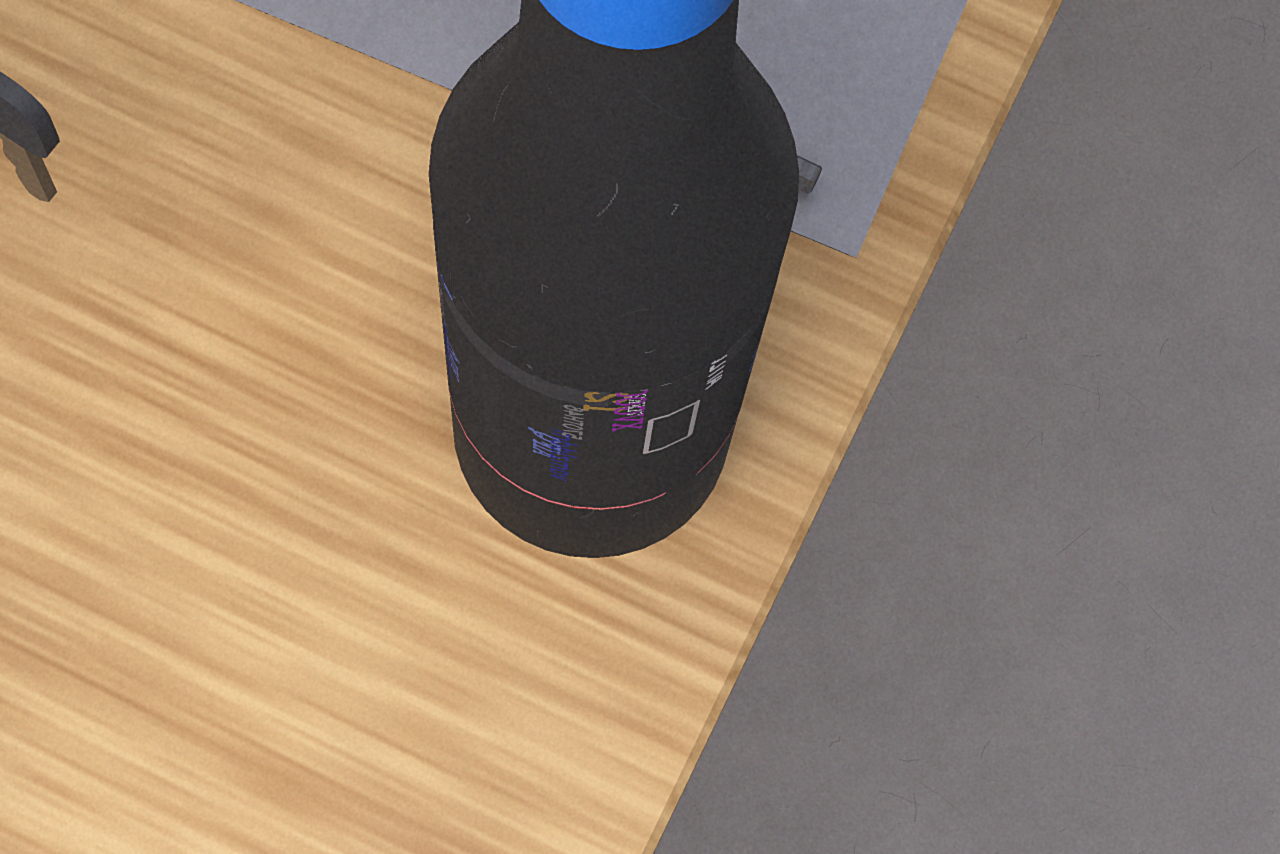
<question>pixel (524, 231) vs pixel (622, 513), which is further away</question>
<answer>pixel (622, 513)</answer>
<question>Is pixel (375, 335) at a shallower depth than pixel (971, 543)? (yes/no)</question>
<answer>yes</answer>
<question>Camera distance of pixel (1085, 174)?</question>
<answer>about 1.38 m</answer>
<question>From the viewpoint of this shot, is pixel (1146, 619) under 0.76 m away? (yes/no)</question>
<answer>no</answer>
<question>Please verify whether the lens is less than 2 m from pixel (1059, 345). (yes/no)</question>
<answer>yes</answer>
